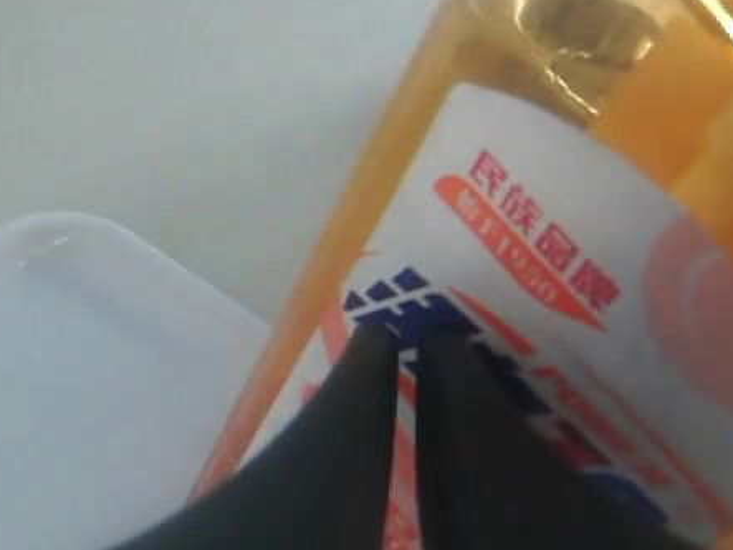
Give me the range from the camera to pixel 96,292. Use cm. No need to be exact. 28
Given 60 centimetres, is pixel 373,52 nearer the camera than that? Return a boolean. true
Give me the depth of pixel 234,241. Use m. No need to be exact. 0.31
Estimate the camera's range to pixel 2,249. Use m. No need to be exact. 0.28
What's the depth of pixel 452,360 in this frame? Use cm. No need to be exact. 11
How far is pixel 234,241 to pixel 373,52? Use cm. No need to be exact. 16
